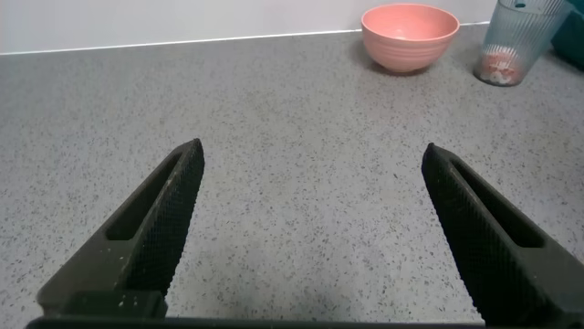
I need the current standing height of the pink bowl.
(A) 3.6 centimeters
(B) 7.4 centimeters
(B)

